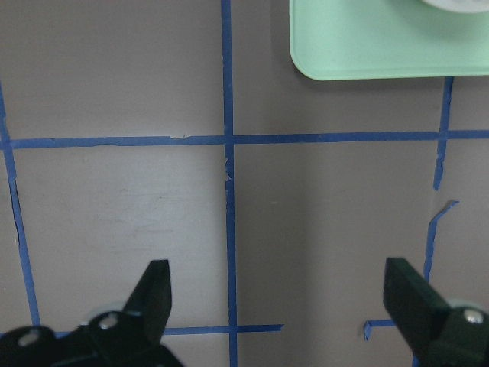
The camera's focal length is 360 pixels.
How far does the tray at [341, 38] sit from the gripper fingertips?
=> 297 mm.
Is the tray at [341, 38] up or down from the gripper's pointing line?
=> Up.
